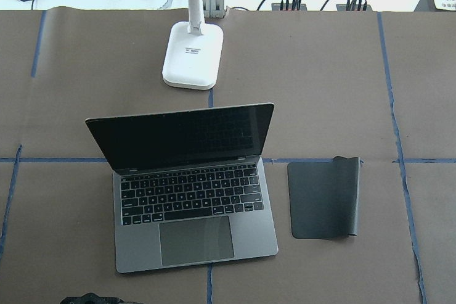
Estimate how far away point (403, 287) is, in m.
0.808
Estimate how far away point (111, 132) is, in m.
0.904
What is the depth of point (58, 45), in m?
0.988
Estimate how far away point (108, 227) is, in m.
0.847
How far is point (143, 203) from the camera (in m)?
0.854
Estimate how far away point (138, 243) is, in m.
0.822
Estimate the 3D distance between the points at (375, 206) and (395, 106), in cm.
24.4
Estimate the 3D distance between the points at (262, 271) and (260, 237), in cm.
6.4
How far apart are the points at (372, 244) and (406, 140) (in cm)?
25.6
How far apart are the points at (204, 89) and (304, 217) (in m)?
0.363
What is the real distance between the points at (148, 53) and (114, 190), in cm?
34.6
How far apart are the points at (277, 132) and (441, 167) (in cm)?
34.7
